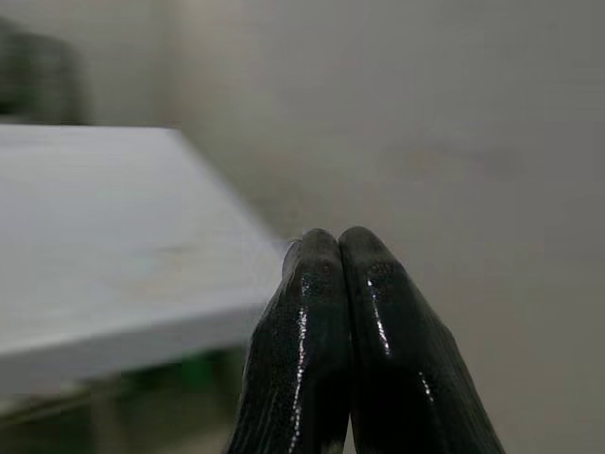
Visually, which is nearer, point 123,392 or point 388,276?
point 388,276

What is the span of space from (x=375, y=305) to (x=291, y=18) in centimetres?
91.8

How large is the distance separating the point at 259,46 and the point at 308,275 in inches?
40.64

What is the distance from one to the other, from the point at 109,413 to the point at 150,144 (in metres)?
0.611

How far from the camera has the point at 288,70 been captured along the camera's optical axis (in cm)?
86.8

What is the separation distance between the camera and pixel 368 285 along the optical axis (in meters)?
0.068

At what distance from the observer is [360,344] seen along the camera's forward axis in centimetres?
6.3

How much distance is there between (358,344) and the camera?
0.064 m

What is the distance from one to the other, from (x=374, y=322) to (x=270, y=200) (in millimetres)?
943

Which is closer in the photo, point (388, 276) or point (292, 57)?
point (388, 276)

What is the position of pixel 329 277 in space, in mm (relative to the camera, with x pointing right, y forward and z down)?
(5, 70, 10)

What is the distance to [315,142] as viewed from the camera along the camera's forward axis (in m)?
0.819

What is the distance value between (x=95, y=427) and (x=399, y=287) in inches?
39.91

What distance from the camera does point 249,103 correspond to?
1080 millimetres

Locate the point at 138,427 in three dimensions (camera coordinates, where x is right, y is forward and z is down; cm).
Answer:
(-36.8, 85.7, 45.9)

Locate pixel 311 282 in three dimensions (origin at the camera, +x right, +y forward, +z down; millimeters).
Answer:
(2, 67, 10)

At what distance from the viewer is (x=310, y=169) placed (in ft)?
2.745

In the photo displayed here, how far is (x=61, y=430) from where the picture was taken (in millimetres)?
839

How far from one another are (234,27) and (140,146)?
20.59 inches

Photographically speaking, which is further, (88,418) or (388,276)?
(88,418)

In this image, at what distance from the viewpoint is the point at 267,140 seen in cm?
98.3
